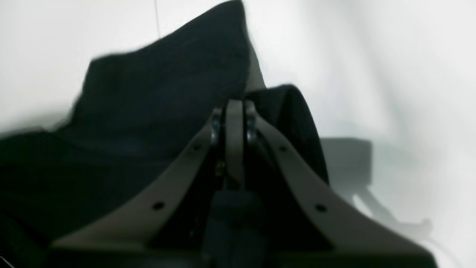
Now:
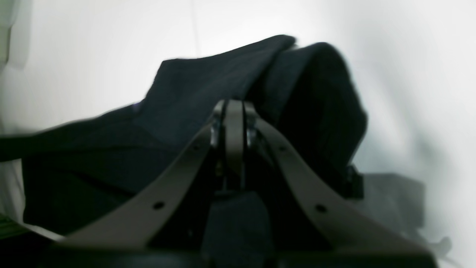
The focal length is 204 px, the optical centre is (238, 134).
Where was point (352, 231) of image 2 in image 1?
on the gripper
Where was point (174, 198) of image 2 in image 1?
on the gripper
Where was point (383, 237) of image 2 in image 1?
on the gripper
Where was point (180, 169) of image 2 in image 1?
on the gripper
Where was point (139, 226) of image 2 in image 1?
on the gripper
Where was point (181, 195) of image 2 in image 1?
on the gripper
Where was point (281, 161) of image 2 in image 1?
on the gripper
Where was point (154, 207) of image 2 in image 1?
on the gripper
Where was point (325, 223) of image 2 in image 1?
on the gripper
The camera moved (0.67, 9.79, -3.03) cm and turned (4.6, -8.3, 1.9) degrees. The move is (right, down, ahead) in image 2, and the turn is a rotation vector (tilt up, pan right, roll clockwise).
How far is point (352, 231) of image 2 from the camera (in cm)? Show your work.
Match in image 1: it moves with the camera, so can't triangulate
Depth ≈ 5.0 cm
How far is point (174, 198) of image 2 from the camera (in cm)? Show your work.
Match in image 1: it moves with the camera, so can't triangulate
Depth ≈ 6.1 cm
